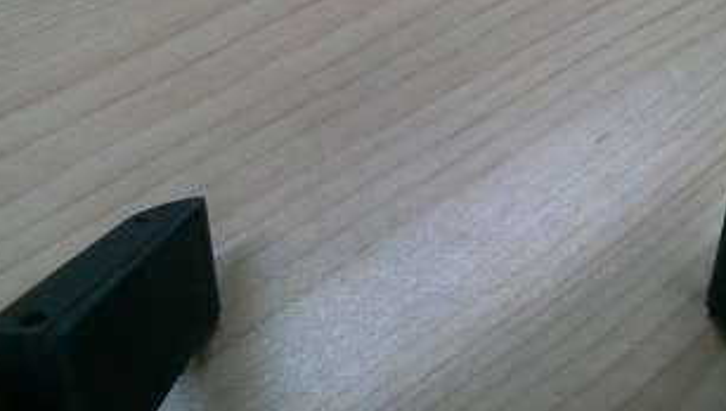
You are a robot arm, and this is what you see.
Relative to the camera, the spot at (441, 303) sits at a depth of 122 millimetres.
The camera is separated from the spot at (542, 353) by 115 millimetres.
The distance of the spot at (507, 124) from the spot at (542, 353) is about 61 millimetres.
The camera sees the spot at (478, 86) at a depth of 145 millimetres.
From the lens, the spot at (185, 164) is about 141 millimetres away.
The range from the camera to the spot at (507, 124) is 139 millimetres.
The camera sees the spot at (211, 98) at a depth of 149 millimetres.
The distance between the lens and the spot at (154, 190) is 139 millimetres.
